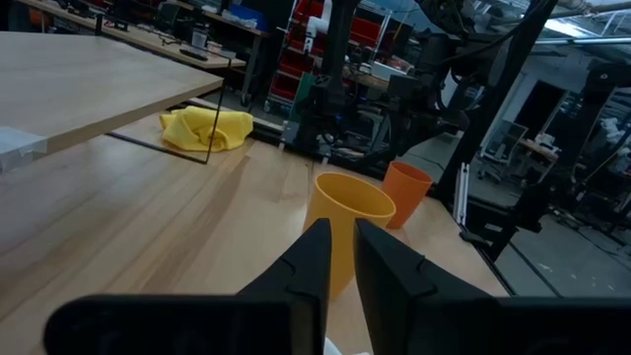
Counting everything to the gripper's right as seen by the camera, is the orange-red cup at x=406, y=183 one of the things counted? Yes.
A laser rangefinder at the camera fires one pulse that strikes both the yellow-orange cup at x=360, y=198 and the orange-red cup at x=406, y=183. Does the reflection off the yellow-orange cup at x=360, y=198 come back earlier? Yes.
